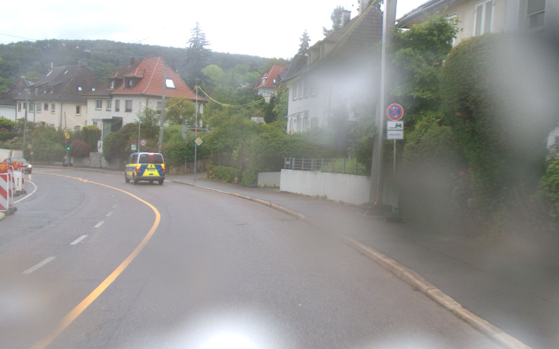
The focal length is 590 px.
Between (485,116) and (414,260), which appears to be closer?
(414,260)

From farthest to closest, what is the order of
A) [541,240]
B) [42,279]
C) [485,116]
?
1. [485,116]
2. [541,240]
3. [42,279]

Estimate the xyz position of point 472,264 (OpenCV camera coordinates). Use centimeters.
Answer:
(275, 122, 832)

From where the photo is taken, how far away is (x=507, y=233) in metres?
10.4

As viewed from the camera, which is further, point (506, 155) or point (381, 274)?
point (506, 155)

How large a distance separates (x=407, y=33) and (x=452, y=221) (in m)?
5.74

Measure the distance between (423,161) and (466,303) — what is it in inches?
327

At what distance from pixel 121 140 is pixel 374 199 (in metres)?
48.2

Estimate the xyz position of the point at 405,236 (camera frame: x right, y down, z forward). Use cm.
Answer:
(250, 117, 1161)

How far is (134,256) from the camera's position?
9765mm

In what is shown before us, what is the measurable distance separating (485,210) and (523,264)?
8.38ft

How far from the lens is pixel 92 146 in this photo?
233ft

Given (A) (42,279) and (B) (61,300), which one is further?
(A) (42,279)

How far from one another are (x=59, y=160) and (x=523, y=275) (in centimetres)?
7359

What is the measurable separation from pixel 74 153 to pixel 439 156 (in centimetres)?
6293

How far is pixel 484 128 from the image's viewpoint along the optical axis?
1049 centimetres

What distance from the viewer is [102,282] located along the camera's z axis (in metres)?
7.59

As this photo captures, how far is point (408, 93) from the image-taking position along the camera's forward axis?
15712 mm

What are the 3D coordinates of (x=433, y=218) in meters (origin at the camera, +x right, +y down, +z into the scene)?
(3.62, 0.99, 13.77)

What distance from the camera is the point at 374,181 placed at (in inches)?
667

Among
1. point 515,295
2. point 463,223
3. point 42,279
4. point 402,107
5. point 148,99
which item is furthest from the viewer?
point 148,99

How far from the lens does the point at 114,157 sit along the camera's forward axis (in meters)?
63.2

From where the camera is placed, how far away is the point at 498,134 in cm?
1028
